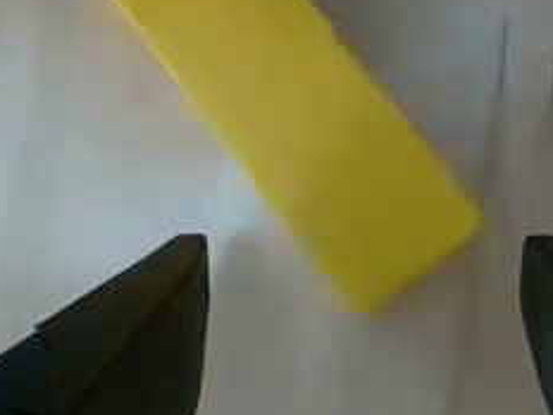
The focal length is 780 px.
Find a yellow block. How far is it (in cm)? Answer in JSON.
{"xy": [268, 96], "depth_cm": 11.8}
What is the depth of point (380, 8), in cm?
13.5
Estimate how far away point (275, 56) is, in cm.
11.9
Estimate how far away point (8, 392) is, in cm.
6.2
